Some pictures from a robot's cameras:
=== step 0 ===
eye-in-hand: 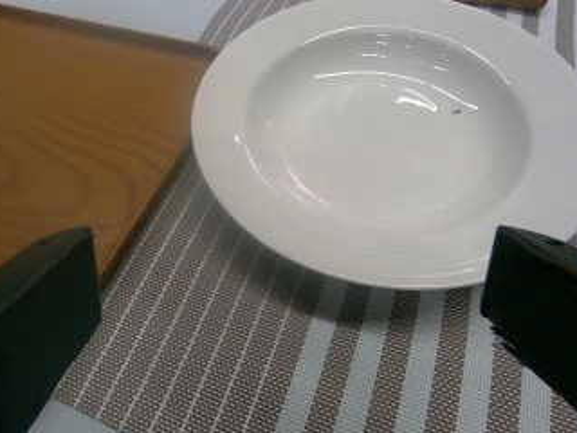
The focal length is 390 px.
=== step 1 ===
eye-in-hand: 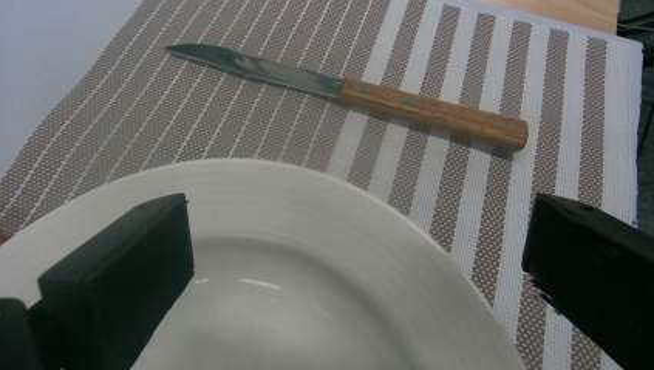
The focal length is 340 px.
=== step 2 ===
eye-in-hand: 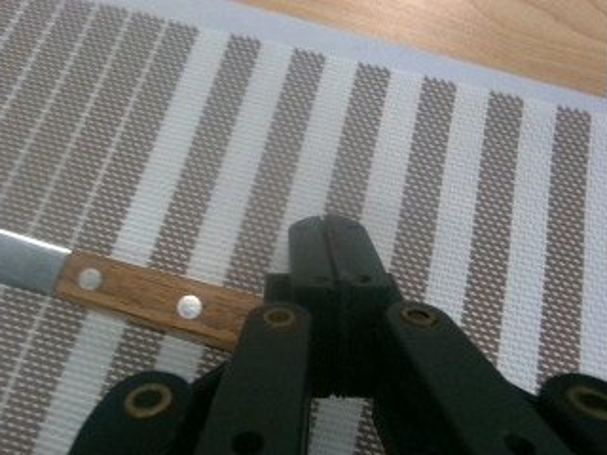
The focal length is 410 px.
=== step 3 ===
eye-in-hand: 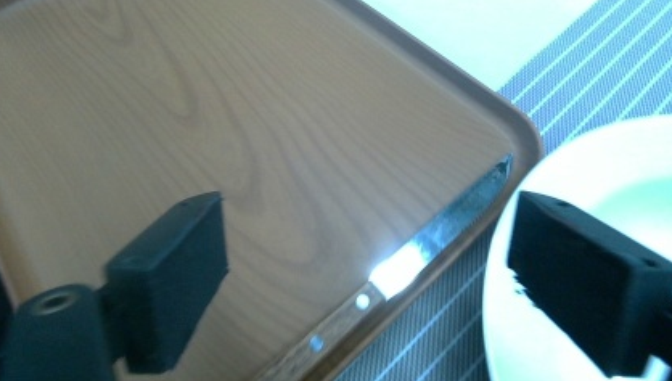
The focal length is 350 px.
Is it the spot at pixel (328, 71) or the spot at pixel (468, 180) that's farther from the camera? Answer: the spot at pixel (328, 71)
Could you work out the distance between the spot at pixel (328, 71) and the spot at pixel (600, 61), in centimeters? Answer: 17.9cm
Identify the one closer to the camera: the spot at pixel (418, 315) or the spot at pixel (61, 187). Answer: the spot at pixel (418, 315)
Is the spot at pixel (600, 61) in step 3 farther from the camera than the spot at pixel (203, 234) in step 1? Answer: yes
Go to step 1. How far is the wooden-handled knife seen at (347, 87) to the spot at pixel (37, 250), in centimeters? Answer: 15.0cm
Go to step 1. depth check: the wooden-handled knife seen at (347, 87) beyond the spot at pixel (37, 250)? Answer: yes
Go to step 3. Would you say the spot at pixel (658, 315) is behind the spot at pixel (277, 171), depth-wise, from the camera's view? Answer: no
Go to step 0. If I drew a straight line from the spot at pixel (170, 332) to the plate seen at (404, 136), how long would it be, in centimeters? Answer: 17.2cm
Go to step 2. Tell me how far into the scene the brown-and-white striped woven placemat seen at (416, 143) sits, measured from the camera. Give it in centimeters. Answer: 13.5cm
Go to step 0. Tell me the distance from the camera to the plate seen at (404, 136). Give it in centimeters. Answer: 23.9cm
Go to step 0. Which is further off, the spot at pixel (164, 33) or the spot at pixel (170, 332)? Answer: the spot at pixel (164, 33)
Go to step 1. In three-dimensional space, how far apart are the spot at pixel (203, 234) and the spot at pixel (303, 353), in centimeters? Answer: 6.0cm
